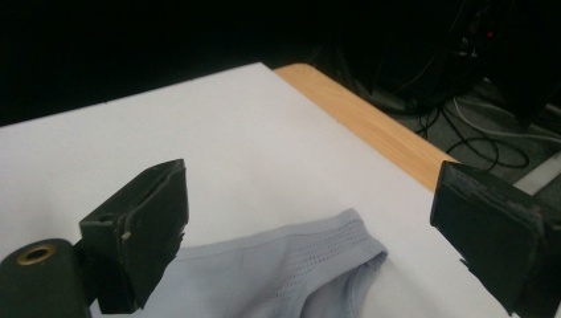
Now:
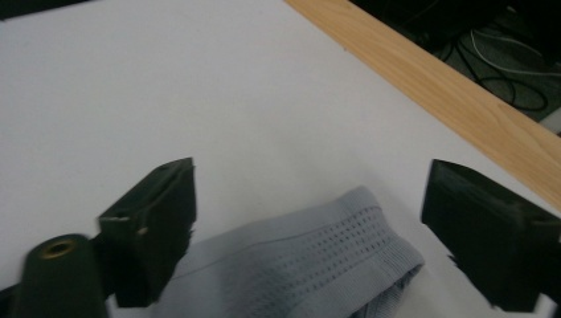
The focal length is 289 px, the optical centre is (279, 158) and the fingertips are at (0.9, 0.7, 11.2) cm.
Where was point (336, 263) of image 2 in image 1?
[335, 248]
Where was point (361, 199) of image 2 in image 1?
[352, 216]
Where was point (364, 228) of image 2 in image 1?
[352, 231]
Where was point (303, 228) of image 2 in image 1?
[316, 230]
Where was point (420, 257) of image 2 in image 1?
[384, 248]
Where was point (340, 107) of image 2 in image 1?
[335, 162]
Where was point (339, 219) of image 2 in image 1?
[338, 226]
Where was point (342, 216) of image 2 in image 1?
[340, 224]
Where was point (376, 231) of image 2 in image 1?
[359, 233]
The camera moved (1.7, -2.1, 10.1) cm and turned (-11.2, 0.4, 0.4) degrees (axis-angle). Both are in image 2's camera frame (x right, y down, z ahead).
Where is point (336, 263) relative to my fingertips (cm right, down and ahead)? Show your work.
In image 1: (335, 248)
Lens distortion: small
Corrected for the turn = (335, 248) rotated by (11.2, -0.4, -0.4) degrees = (331, 188)
Shift in y = 188 − 263 = -75 px
Pixels from centre = 188 − 158 = 30 px
Depth = (focal length × move down − pixels from centre × move ahead) ÷ shift = (289 × (-2.1) − 30 × 10.1) ÷ (-75) = (-606.9 − 303) ÷ (-75) = -909.9 ÷ (-75) = 12.1 cm
Right of the camera = (x − centre x) × depth ÷ focal length = (336 − 279) × 12.1 ÷ 289 = 2.4 cm
Down from the camera = (y − centre y) × depth ÷ focal length = (263 − 158) × 12.1 ÷ 289 = 4.4 cm
Offset = (right, down, depth) − fingertips = (2.4, 4.4, 12.1) − (0.9, 0.7, 11.2) = (1.5, 3.7, 0.9) cm
Would the fingertips close on that exact spot? no
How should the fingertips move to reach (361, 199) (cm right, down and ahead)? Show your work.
In image 1: (352, 216)
Lens distortion: small
Corrected for the turn = (352, 216) rotated by (11.2, -0.4, -0.4) degrees = (349, 158)
Shift in y = 158 − 199 = -41 px
Pixels from centre = 158 − 158 = 0 px
Depth = (focal length × move down − pixels from centre × move ahead) ÷ shift = (289 × (-2.1) − 0 × 10.1) ÷ (-41) = (-606.9 − 0) ÷ (-41) = -606.9 ÷ (-41) = 14.8 cm
Right of the camera = (x − centre x) × depth ÷ focal length = (361 − 279) × 14.8 ÷ 289 = 4.2 cm
Down from the camera = (y − centre y) × depth ÷ focal length = (199 − 158) × 14.8 ÷ 289 = 2.1 cm
Offset = (right, down, depth) − fingertips = (4.2, 2.1, 14.8) − (0.9, 0.7, 11.2) = (3.3, 1.4, 3.6) cm
Would the fingertips close on that exact spot? no
